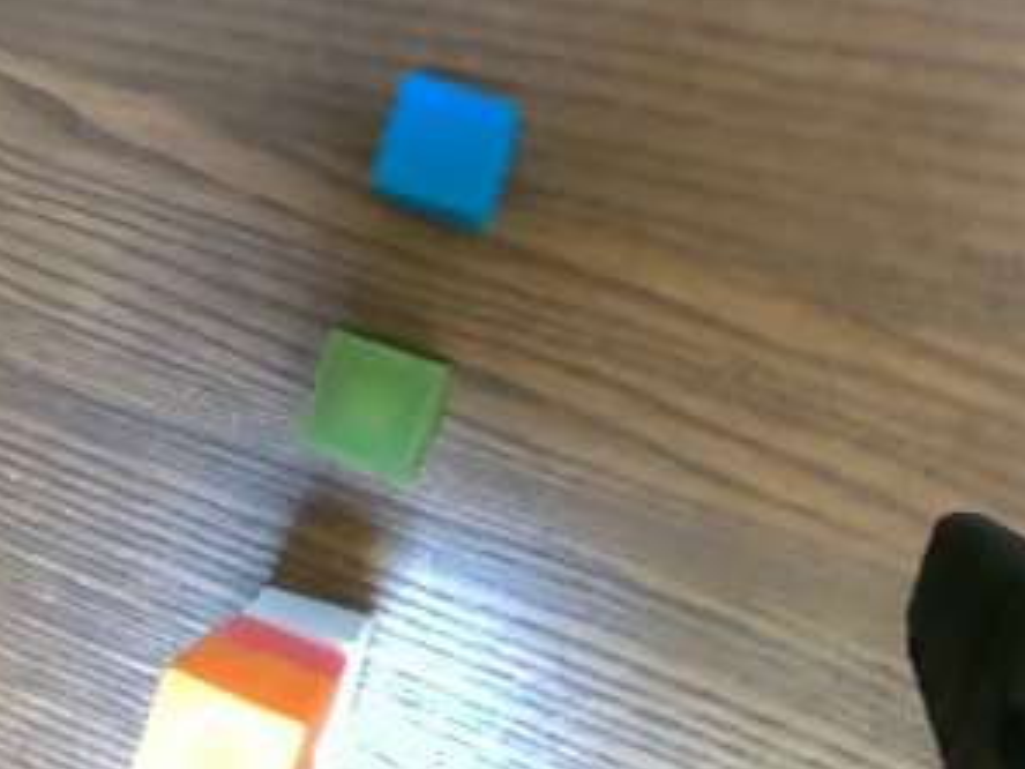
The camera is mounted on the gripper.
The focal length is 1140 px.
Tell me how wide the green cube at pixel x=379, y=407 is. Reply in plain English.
Around 2.6cm across.

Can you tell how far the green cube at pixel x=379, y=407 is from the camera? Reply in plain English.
24.0cm, roughly.

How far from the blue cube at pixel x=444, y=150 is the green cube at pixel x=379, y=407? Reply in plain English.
5.6cm

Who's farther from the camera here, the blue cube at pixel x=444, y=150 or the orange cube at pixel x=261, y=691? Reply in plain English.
I think the blue cube.

